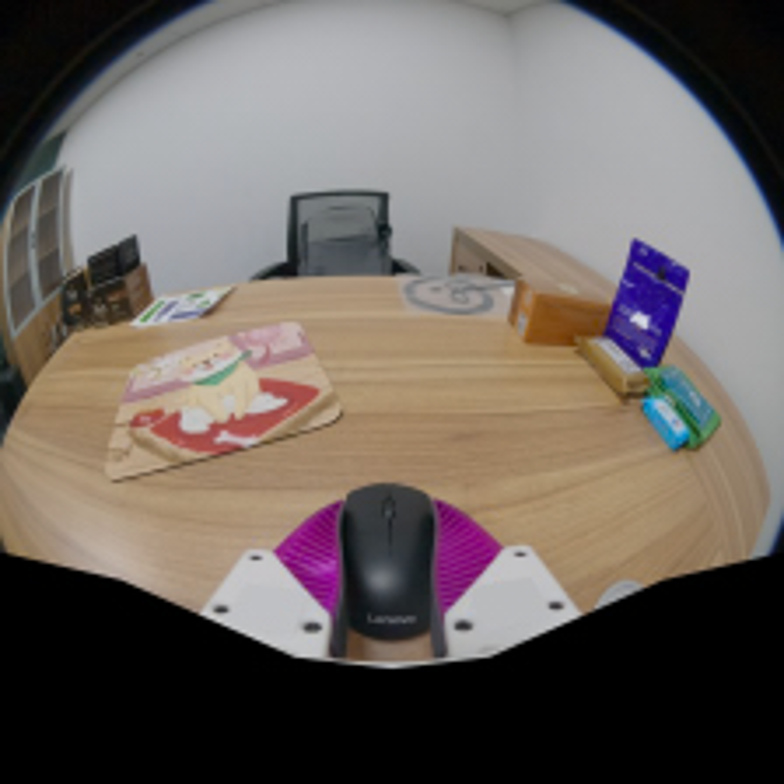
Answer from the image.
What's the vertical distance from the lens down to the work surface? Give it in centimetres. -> 19.5
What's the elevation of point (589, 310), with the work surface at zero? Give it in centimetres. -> 6.0
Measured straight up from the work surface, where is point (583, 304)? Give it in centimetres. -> 6.8
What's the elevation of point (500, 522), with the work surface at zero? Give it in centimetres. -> 0.0
